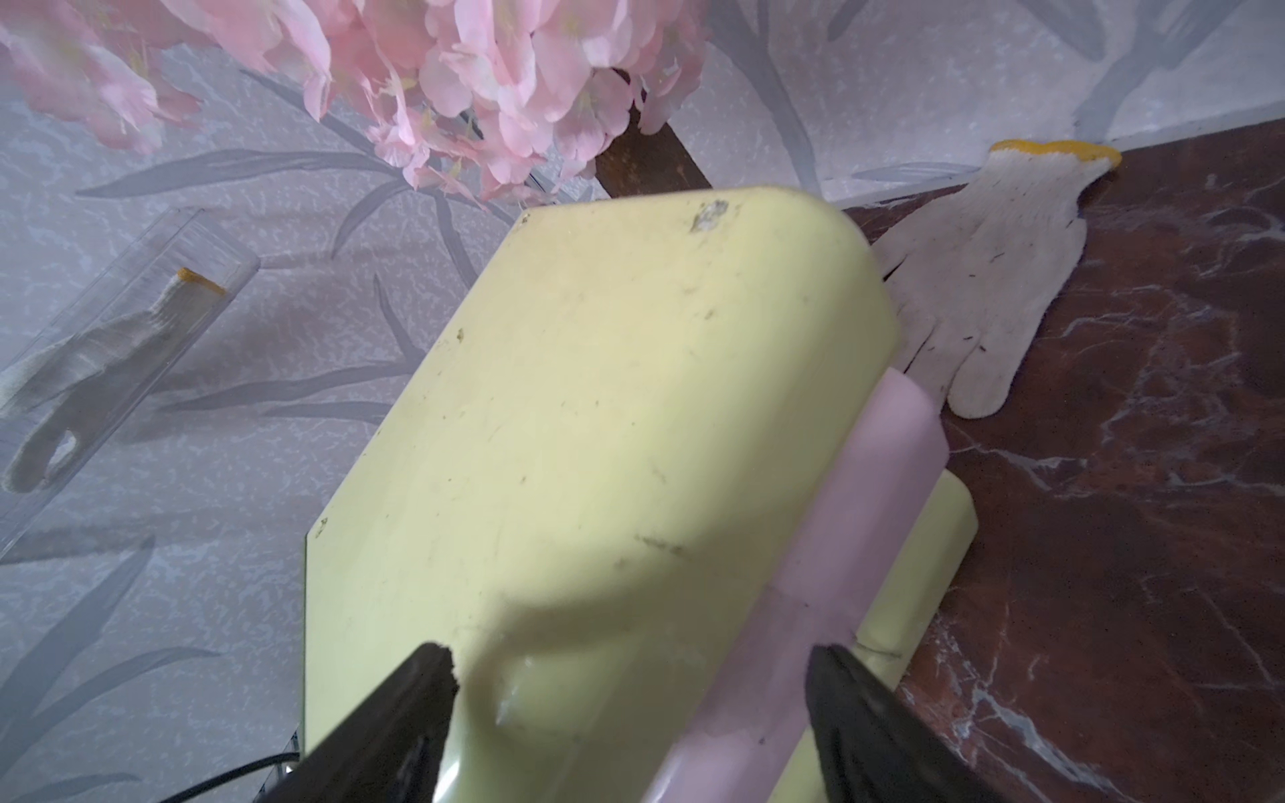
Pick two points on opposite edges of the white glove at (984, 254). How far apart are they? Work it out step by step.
True span ≈ 12.2 cm
Edge pixels: (909, 215), (1057, 293)
Apparent span = √((1057 - 909)² + (293 - 215)²) = 167 px
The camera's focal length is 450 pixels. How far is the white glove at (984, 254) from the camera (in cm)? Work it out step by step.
Distance = focal length · true span / apparent span = 450 · 12.2 / 167 = 32.9 cm
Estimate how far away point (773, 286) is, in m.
0.10
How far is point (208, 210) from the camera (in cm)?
47.4
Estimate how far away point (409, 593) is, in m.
0.14
